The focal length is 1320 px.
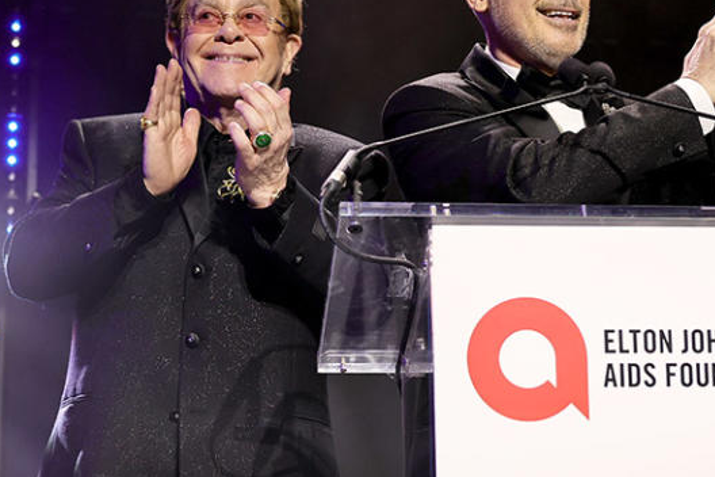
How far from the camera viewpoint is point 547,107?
7.20 ft

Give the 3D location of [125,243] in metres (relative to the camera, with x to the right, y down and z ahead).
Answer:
(-0.34, 0.01, 1.92)

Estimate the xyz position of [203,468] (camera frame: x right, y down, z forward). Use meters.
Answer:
(-0.21, 0.31, 1.82)

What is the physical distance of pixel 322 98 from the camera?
16.1 feet

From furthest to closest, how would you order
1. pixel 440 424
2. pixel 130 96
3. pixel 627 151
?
pixel 130 96 → pixel 627 151 → pixel 440 424

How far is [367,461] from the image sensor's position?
4.93 meters

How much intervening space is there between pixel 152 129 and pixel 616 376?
32.7 inches

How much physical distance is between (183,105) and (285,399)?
0.58m

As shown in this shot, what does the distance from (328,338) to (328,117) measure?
3.35 metres

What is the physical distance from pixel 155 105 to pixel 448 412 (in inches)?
31.9

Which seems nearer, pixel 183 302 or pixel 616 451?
pixel 616 451

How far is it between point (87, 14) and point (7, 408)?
1.54 meters

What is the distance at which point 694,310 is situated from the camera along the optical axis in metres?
1.45

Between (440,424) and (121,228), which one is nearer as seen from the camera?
(440,424)

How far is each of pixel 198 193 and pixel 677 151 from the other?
708 millimetres

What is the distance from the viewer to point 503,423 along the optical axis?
54.0 inches

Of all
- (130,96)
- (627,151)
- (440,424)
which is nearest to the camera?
(440,424)

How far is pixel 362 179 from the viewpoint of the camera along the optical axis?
1707 millimetres

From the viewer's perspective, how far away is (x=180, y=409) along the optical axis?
1852mm

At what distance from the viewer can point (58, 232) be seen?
1941 millimetres

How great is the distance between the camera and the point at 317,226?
1.91 metres

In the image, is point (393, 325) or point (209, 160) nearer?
point (393, 325)

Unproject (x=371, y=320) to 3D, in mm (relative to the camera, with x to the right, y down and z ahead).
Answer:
(17, 98, 1585)
